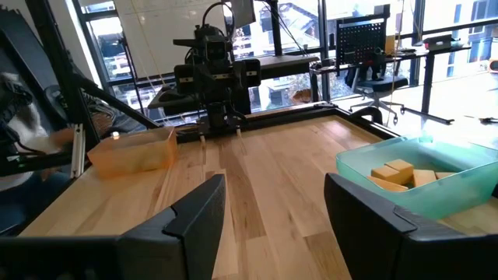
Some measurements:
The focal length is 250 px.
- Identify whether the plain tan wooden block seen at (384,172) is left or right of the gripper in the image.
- right
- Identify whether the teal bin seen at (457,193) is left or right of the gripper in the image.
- right
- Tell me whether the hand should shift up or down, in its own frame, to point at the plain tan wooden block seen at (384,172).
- down
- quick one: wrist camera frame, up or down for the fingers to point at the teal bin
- down
